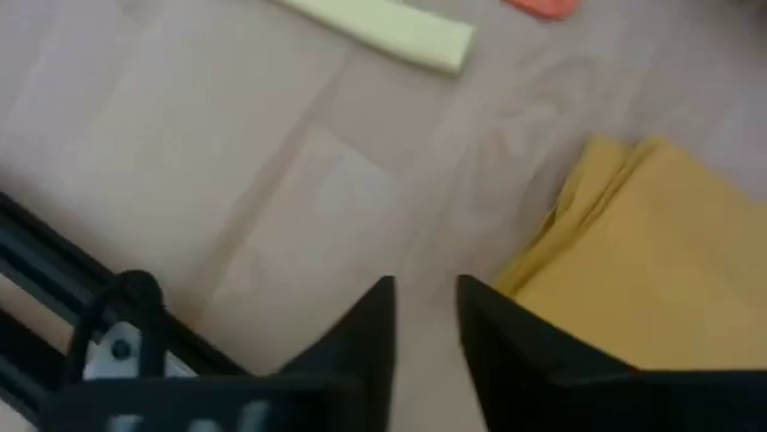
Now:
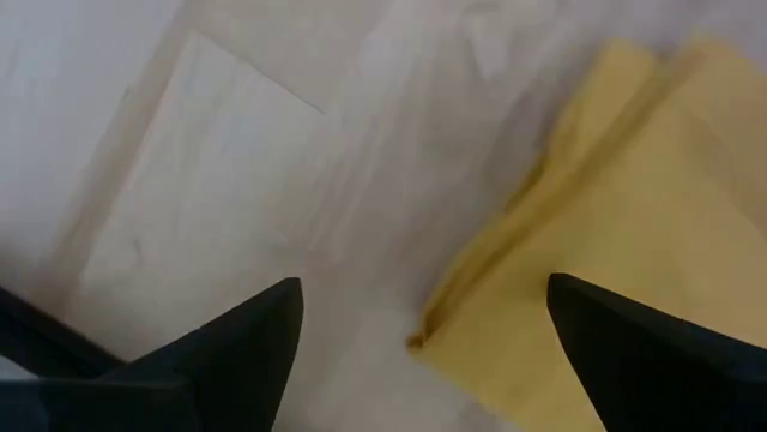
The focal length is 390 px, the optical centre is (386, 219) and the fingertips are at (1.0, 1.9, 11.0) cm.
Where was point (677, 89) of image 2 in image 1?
[642, 169]
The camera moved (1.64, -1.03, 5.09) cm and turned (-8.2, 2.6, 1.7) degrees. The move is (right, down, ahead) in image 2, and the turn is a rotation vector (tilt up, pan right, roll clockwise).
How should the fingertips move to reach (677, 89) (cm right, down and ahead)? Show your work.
Match in image 1: (642, 169)
Lens distortion: small
With the camera's turn undone = (642, 169) rotated by (8.2, -2.6, -1.7) degrees = (622, 106)
Disparity in x = 622 - 677 = -55 px
Pixels from centre = 622 - 386 = 236 px
Depth = (focal length * move right - pixels from centre * move ahead) / disparity = (390 * 1.64 - 236 * 5.09) / (-55) = (639.6 - 1201.24) / (-55) = -561.64 / (-55) = 10.2 cm
Right of the camera = (x - centre x) * depth / focal length = (677 - 386) * 10.2 / 390 = 7.6 cm
Down from the camera = (y - centre y) * depth / focal length = (89 - 219) * 10.2 / 390 = -3.4 cm
From the fingertips = (right, down, depth) - fingertips = (7.6, -3.4, 10.2) - (1.0, 1.9, 11.0) = (6.6, -5.3, -0.8) cm
Between the fingers? no
